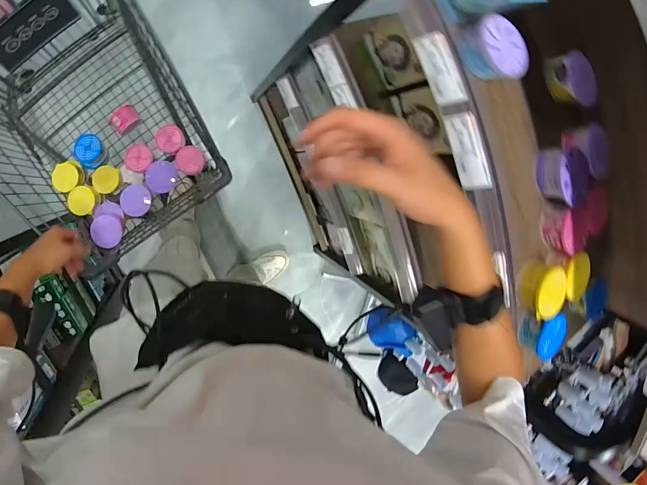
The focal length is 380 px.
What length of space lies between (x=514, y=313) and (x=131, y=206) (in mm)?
805

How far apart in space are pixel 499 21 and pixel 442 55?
0.281ft

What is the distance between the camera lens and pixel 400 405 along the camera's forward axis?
1.858 meters

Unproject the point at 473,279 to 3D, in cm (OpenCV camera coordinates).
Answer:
(14.2, 3.2, 33.1)

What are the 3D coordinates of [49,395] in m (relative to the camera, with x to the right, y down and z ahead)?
(-0.517, 0.298, 0.542)

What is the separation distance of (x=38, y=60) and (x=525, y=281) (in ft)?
3.633

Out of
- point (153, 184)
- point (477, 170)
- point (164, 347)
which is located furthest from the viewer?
point (153, 184)

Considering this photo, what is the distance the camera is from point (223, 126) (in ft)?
4.262

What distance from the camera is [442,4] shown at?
1.181 feet

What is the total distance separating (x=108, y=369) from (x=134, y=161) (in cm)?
53.1

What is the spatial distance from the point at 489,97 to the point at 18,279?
0.636 m

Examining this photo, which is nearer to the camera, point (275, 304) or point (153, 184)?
point (275, 304)

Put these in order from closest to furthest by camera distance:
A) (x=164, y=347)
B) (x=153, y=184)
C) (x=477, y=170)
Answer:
1. (x=164, y=347)
2. (x=477, y=170)
3. (x=153, y=184)

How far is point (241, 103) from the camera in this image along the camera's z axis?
130.2 centimetres

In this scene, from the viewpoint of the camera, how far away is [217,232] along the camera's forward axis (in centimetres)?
136.6

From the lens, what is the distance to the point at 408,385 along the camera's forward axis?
112.6cm

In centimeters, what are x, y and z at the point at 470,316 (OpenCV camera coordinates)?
(14.8, 6.8, 34.7)

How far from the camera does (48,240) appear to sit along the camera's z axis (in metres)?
0.453

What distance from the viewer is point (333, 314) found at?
1564mm

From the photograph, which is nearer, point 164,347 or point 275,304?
point 164,347

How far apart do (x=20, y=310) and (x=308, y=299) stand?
1261mm

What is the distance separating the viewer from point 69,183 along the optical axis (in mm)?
688
